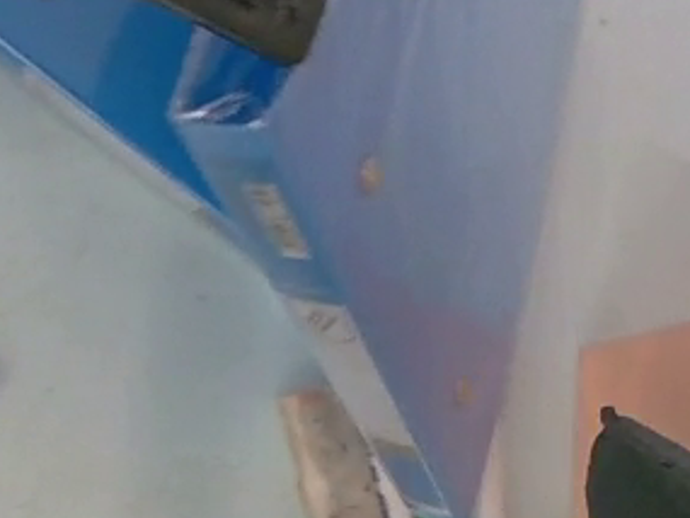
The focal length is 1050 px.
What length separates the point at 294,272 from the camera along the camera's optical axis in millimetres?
187

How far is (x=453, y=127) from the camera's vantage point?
0.847ft

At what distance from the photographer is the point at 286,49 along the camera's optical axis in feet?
0.534

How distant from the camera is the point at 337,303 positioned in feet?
0.636

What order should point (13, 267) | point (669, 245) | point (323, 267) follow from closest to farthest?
point (323, 267) < point (13, 267) < point (669, 245)

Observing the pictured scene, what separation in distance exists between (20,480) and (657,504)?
195 millimetres

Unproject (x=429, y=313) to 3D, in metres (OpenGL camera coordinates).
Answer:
(0.019, -0.013, -0.245)

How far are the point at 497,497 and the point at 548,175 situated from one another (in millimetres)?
114

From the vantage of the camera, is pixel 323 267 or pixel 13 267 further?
pixel 13 267

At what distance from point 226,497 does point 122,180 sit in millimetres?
97

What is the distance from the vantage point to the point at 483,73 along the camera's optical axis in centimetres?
28.0

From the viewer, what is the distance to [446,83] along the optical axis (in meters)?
0.251

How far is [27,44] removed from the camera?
28.1 cm

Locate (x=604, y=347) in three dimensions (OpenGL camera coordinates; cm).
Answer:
(8.6, -3.0, -35.4)

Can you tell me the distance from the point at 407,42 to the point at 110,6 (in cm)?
11.2

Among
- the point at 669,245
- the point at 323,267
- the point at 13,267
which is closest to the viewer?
the point at 323,267

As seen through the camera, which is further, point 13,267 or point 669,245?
point 669,245

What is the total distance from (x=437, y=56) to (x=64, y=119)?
117mm

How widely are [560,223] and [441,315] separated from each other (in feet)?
0.441

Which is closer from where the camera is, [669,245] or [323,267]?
[323,267]

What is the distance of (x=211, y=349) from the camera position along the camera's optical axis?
0.304 metres

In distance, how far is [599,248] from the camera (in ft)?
1.251

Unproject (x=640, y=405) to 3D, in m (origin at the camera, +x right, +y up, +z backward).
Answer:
(0.093, -0.046, -0.332)
